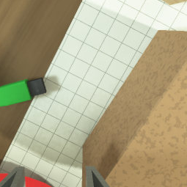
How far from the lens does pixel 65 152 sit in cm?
20.6

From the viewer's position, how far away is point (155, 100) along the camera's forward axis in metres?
0.122

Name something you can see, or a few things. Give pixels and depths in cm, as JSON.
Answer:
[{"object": "plug", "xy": [19, 91], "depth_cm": 18.1}]

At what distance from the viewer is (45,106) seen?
195mm

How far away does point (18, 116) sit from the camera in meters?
0.197

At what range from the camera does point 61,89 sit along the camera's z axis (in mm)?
192

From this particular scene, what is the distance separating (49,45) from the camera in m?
0.182
